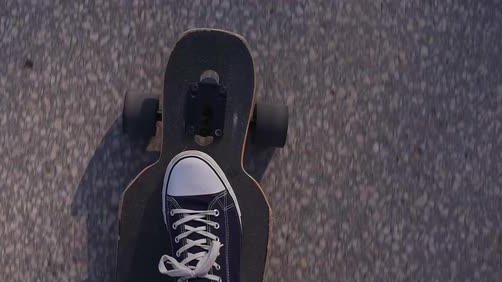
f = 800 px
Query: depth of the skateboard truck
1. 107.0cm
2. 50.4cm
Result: 1
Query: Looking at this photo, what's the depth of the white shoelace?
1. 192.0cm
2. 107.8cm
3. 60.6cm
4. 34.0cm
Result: 2
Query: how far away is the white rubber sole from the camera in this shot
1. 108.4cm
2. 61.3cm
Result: 1
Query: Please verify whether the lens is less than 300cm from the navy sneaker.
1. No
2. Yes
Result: 2
